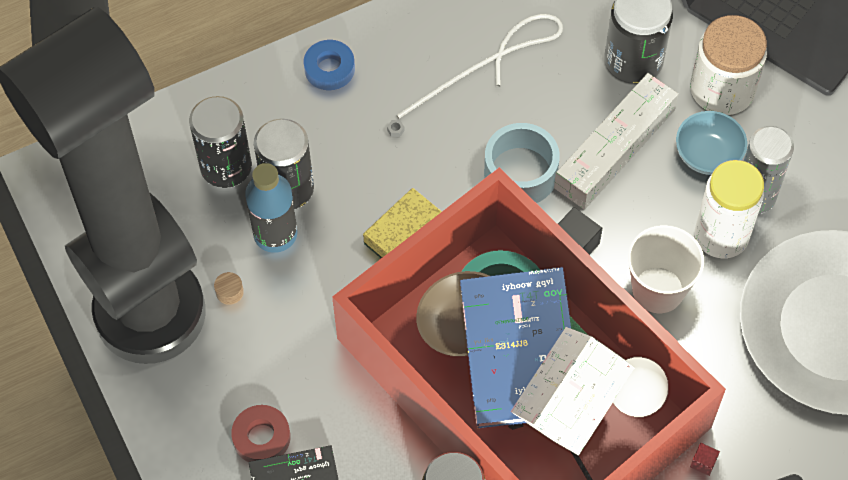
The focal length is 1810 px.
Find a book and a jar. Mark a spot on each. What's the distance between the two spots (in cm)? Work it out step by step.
Book: at (510, 336), depth ≈ 208.4 cm
Jar: at (638, 38), depth ≈ 226.8 cm
Gap in the image plane ≈ 40.0 cm
Depth gap = 226.8 - 208.4 = 18.4 cm
Distance = sqrt(gap in the image plane^2 + depth gap^2) = sqrt(40.0^2 + 18.4^2) = 44.0 cm
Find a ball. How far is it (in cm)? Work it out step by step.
Location: (642, 389)
Opposite edges: (635, 415), (650, 361)
Apparent span = sqrt((650 - 635)^2 + (415 - 361)^2) = 56 px
Actual span ≈ 6.3 cm
Distance from the camera = focal length * actual span / apparent span = 1810 * 6.3 / 56 = 203.6 cm
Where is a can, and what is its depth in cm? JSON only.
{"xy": [287, 156], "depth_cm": 217.7}
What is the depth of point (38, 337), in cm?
291.6
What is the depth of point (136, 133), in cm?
233.5
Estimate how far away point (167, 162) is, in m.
2.315
